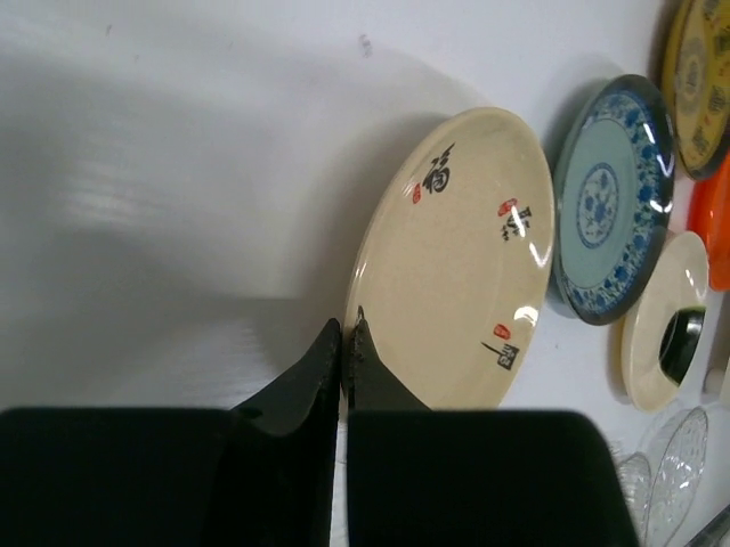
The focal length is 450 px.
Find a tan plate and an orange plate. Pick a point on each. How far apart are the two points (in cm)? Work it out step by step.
Tan plate: at (663, 327), depth ≈ 39.2 cm
Orange plate: at (708, 221), depth ≈ 38.5 cm
Difference across the image ≈ 10.0 cm
Depth difference = 39.2 - 38.5 = 0.7 cm
Distance = sqrt(difference across the image^2 + depth difference^2) = sqrt(10.0^2 + 0.7^2) = 10.0 cm
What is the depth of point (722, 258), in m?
0.436
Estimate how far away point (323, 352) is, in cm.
11.2
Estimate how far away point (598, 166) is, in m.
0.277
